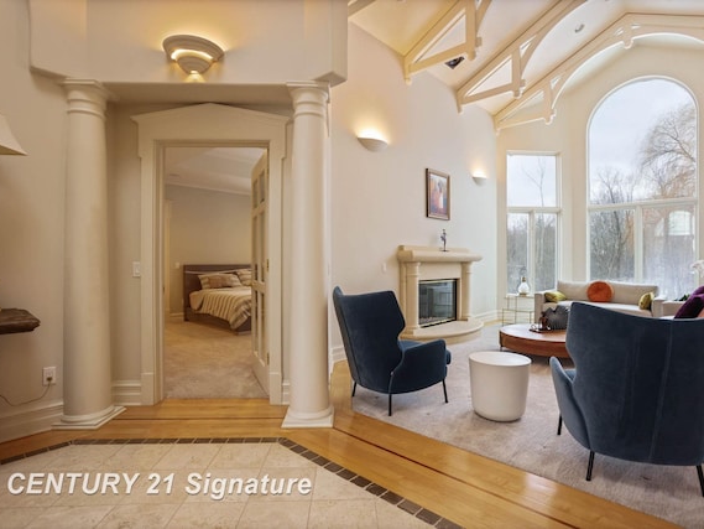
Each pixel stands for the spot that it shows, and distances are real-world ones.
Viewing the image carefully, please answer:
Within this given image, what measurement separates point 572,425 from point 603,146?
6.41 meters

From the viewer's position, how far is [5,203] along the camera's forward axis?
8.50 feet

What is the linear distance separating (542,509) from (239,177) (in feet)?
21.4

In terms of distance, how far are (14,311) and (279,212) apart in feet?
5.77

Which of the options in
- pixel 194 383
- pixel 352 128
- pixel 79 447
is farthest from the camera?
pixel 352 128

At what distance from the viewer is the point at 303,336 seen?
2741 millimetres

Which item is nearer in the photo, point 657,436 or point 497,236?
point 657,436

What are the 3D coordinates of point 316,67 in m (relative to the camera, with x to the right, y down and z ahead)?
(-0.24, -1.35, 2.66)

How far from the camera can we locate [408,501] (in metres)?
1.84

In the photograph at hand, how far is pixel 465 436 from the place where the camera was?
2.48 m

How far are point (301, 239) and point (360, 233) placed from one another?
207cm

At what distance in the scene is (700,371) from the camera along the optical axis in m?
1.71

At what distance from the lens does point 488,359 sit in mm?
2745

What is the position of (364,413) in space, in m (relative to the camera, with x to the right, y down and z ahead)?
(0.10, 1.12, 2.93)

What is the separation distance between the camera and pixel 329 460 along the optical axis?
2.24 metres

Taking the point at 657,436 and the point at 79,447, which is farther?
the point at 79,447

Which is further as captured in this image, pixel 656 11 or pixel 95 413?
pixel 656 11

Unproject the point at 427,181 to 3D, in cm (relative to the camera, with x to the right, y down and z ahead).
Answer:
(112, -122, 567)

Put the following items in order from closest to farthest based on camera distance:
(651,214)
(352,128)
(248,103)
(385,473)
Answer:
(385,473) < (248,103) < (352,128) < (651,214)

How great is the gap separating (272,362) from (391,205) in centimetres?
280

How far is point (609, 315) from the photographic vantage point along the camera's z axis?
1797 mm

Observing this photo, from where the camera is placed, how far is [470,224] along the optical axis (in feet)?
21.8

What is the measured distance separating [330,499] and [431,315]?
407 centimetres
